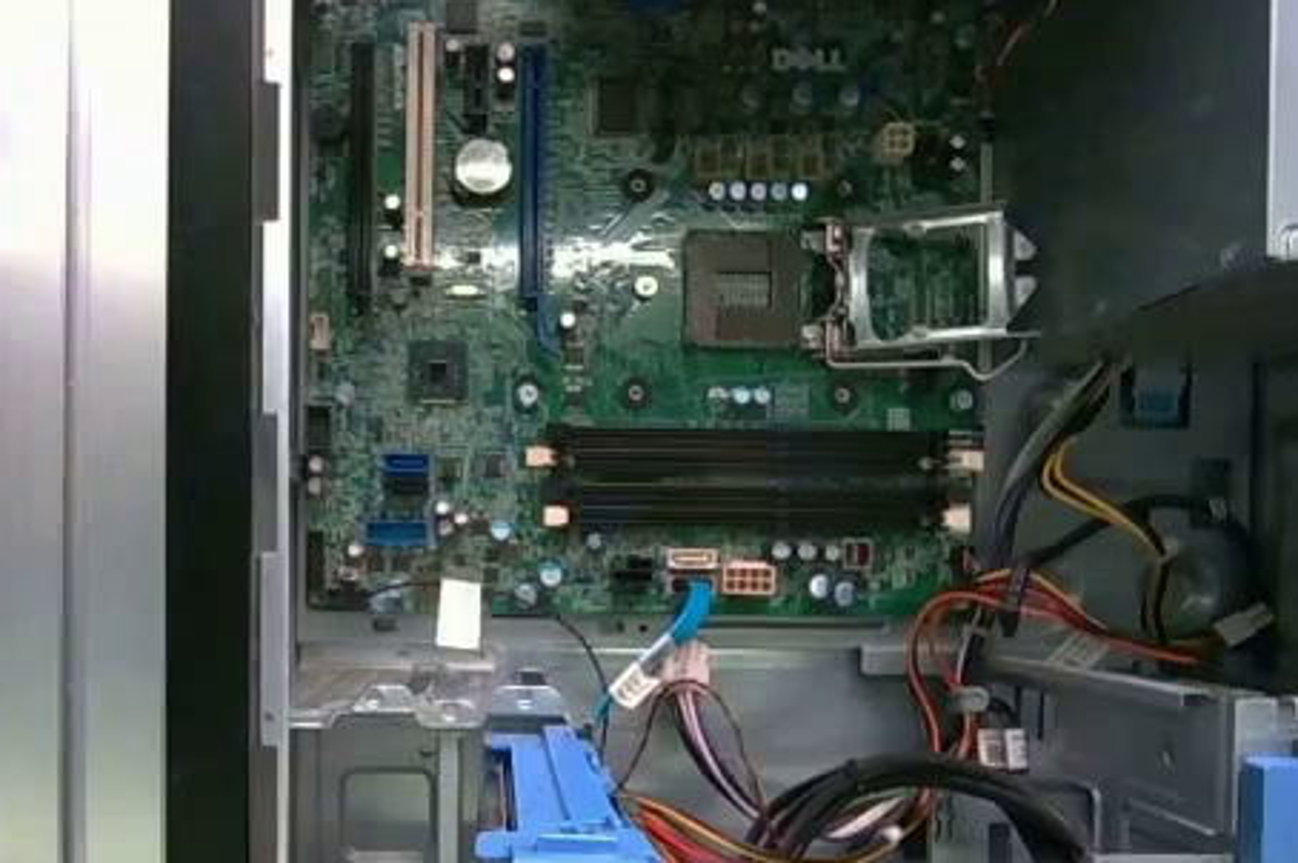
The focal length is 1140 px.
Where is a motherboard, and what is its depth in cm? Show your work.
Pixel: (584, 204)
Endpoints: (634, 610), (648, 13)
Apparent span = sqrt((648 - 634)**2 + (610 - 13)**2) = 597 px
Physical span ~ 21.6 cm
Depth = focal length * physical span / apparent span = 1140 * 21.6 / 597 = 41.2 cm
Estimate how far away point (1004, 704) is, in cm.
37.6
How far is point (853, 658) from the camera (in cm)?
41.9
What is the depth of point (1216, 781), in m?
0.27
